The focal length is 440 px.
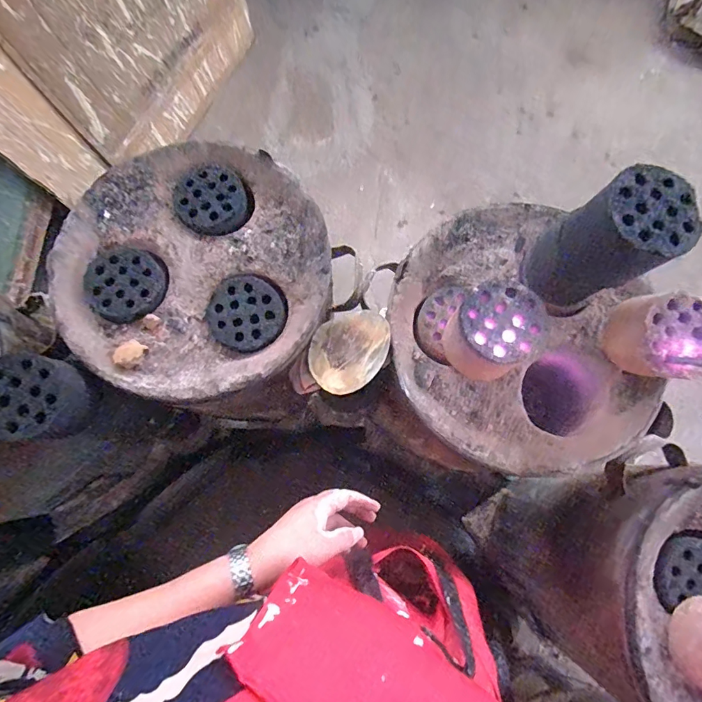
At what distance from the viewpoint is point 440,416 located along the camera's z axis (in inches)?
21.80

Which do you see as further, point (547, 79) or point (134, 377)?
point (547, 79)

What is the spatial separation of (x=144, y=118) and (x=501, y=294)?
4.805 feet

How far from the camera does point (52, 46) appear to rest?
1.139 m

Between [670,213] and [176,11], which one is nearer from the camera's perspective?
[670,213]

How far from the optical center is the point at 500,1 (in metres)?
1.850

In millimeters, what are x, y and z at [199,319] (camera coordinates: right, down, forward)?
(-204, -43, 591)

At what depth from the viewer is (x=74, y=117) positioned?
126.2cm

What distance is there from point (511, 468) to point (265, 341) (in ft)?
1.146

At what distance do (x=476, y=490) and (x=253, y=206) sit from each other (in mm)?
799

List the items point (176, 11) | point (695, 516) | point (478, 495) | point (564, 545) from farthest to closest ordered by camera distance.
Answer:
point (176, 11), point (478, 495), point (564, 545), point (695, 516)

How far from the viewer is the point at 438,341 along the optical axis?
0.575m

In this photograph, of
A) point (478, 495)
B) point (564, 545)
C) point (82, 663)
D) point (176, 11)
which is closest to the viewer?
point (82, 663)

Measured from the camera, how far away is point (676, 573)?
1.734ft

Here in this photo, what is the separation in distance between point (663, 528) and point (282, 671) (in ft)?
1.686

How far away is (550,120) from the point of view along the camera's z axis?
1.719m

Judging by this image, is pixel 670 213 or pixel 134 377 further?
pixel 134 377

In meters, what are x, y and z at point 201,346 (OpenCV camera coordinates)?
(-0.198, -0.006, 0.584)

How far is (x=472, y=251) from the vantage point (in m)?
0.615

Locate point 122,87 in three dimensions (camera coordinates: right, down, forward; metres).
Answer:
(-0.693, -0.797, 1.331)

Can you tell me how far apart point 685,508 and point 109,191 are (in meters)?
0.858

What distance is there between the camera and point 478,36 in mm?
1792

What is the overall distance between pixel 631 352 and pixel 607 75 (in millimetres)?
1833
